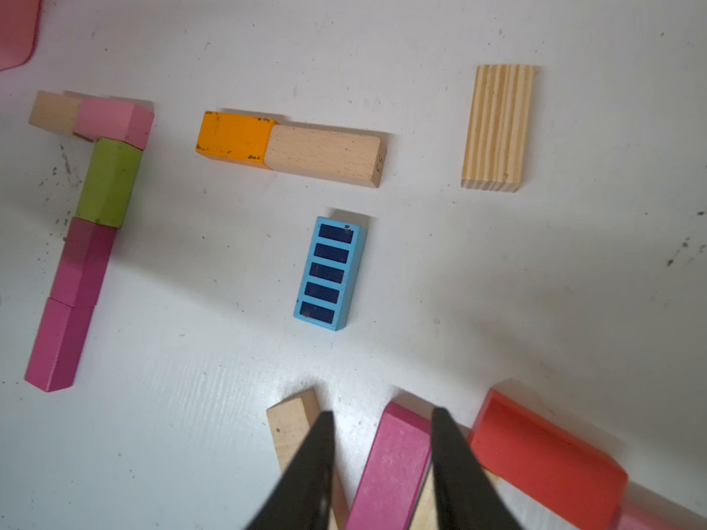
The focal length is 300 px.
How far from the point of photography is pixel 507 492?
14.6 centimetres

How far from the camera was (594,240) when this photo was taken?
144mm

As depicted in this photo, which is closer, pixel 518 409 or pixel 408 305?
pixel 518 409

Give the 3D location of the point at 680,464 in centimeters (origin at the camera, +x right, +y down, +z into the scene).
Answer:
(15.0, 8.5, 12.4)

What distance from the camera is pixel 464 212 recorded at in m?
0.166

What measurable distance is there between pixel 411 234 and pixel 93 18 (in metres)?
0.357

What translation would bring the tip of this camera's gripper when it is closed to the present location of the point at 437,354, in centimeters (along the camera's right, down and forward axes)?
(3.9, -0.3, 6.7)

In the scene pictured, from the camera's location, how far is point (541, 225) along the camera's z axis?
0.153 metres

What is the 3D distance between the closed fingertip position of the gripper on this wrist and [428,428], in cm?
7.1

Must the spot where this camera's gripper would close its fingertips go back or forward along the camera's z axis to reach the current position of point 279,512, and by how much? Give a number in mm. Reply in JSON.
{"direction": "back", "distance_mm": 34}

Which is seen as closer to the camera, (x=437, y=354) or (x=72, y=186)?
(x=437, y=354)

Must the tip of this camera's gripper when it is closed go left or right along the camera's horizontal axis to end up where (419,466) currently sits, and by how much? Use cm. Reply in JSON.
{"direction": "right", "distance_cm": 2.5}

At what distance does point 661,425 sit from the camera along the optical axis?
0.420 ft

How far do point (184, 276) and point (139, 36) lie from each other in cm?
20.7

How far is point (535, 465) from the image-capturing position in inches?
5.12

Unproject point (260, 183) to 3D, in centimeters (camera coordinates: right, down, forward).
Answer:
(-6.4, -5.3, 21.2)

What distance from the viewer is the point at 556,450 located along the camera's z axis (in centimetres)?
12.8

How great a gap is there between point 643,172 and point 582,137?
0.110 ft

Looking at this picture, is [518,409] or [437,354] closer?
[518,409]

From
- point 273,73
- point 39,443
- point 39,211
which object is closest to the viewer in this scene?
point 273,73

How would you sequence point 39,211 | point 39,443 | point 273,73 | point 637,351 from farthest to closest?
point 39,211 > point 39,443 > point 273,73 > point 637,351

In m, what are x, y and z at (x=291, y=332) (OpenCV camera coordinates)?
(-0.038, 0.039, 0.191)

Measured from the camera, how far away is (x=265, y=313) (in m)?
0.199

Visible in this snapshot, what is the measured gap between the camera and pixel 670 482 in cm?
12.5

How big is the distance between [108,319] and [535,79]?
334 millimetres

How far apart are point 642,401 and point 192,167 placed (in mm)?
307

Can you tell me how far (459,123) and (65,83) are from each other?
35.8 cm
